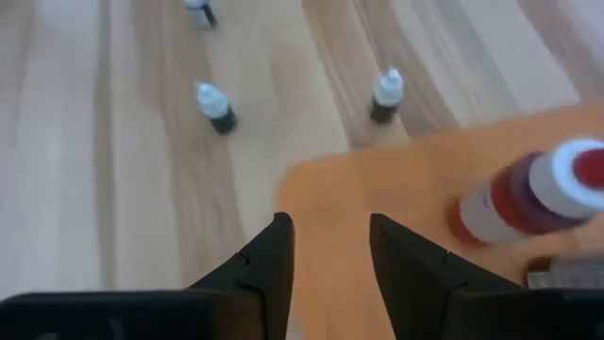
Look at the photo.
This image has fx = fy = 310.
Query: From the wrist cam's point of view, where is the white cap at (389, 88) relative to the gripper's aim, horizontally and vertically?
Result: Right by 4.3 centimeters, then up by 3.7 centimeters
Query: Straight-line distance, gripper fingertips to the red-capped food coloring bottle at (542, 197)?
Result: About 8.4 centimeters
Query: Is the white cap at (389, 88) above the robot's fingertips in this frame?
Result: Yes
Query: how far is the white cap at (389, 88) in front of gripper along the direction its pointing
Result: About 10.4 centimeters
